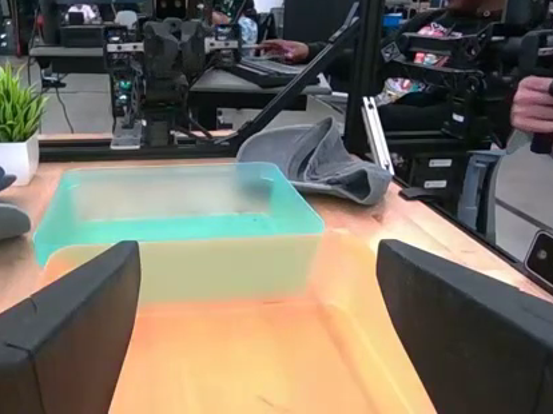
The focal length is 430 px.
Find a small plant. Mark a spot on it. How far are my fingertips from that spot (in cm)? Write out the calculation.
Where the fingertips would meet: at (253, 254), depth ≈ 11.0 cm
Small plant: at (6, 108), depth ≈ 59.3 cm
Forward = object depth − fingertip depth = 59.3 − 11.0 = 48.3 cm
Right of the fingertips ≈ -29.5 cm
Down from the fingertips ≈ -11.5 cm
Straight-line distance = √(forward² + right² + down²) = √(48.3² + (-29.5)² + (-11.5)²) = 57.8 cm
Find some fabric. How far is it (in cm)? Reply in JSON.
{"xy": [303, 148], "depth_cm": 69.3}
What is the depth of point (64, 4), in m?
1.131
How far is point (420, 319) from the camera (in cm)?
8.7
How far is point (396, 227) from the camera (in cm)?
53.2
